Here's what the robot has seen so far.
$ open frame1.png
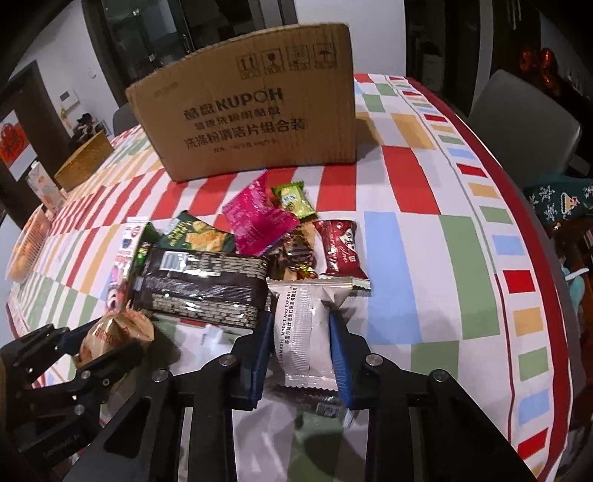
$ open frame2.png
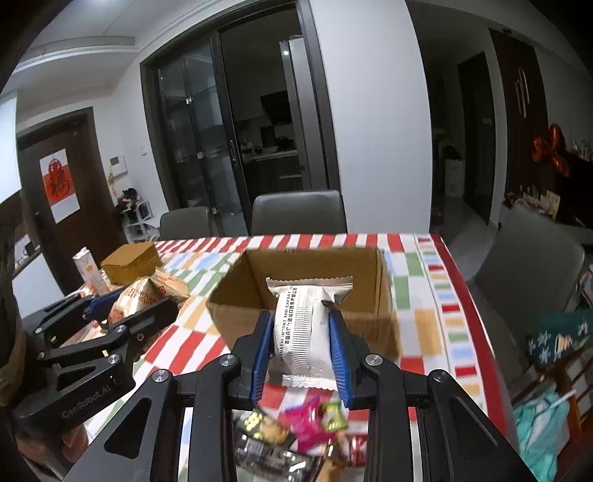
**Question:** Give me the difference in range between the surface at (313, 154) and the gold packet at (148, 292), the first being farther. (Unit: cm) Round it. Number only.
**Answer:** 137

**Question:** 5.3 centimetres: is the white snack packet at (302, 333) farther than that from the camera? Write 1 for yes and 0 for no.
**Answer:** 1

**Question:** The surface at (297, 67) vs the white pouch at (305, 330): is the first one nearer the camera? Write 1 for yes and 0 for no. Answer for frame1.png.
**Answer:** 0

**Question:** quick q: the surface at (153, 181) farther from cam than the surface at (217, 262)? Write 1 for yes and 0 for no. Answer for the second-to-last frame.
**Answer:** 1

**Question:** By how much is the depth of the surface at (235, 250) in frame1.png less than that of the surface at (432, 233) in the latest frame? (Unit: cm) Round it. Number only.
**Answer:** 157

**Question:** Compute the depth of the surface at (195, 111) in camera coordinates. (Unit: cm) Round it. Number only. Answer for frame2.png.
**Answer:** 143

